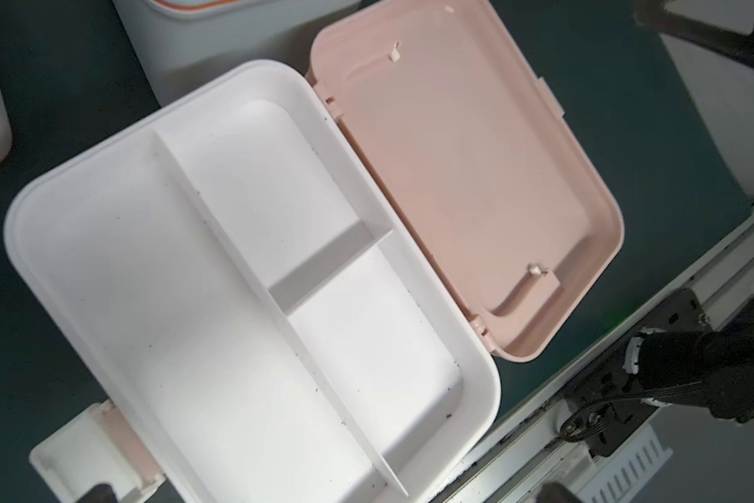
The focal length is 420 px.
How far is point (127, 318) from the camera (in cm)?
19.6
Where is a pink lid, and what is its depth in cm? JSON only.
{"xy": [442, 107], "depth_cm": 28.0}
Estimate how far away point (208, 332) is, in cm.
20.6
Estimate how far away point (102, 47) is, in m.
0.32
